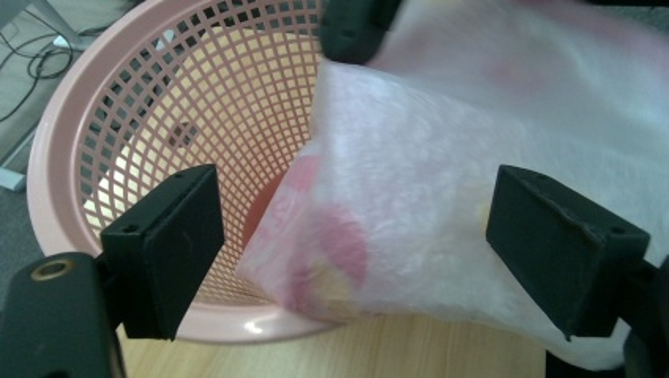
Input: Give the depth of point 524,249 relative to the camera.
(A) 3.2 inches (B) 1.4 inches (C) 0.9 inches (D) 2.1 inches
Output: A
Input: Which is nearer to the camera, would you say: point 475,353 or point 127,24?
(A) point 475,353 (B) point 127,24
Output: B
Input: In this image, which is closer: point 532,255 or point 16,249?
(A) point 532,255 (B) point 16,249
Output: A
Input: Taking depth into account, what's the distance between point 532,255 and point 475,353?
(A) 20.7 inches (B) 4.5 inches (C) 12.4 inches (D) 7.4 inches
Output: C
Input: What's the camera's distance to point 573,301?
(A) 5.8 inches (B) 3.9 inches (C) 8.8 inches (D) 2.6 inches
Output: D
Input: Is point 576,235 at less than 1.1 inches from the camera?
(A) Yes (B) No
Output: B
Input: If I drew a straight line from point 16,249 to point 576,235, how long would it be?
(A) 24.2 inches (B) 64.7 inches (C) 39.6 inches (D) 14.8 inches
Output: B
